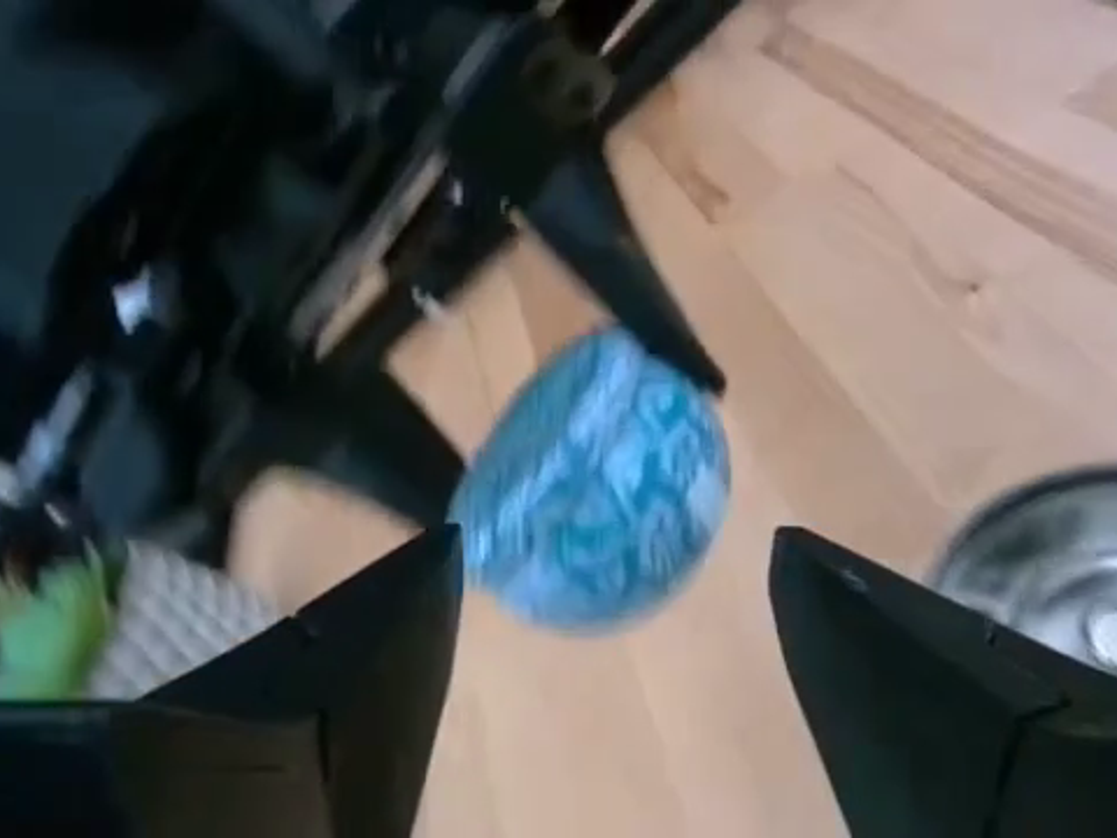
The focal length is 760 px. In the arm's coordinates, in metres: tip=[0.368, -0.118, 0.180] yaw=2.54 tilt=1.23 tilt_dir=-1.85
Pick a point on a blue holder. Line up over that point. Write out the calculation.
Blue holder: at (594, 506)
Going straight down, the gripper lands: below the picture
Offset right in the picture ≈ -0.013 m
Offset up in the picture ≈ 0.024 m
Picture right, in the arm's axes = (cos(yaw), sin(yaw)) = (cos(2.54), sin(2.54)) = (-0.824, 0.566)
Picture up, in the arm's axes = (-sin(yaw), cos(yaw)) = (-0.566, -0.824)
Move = offset right × picture right + offset up × picture up = -0.013 × (-0.824, 0.566) + 0.024 × (-0.566, -0.824) = (-0.003, -0.027) m
Target = tip + move = (0.368, -0.118) + (-0.003, -0.027) = (0.365, -0.145) m
Distance to move = √((-0.003)² + (-0.027)²) = 0.027 m
Lined up already (within 0.02 m)? 0.027 ≥ 0.02, so no
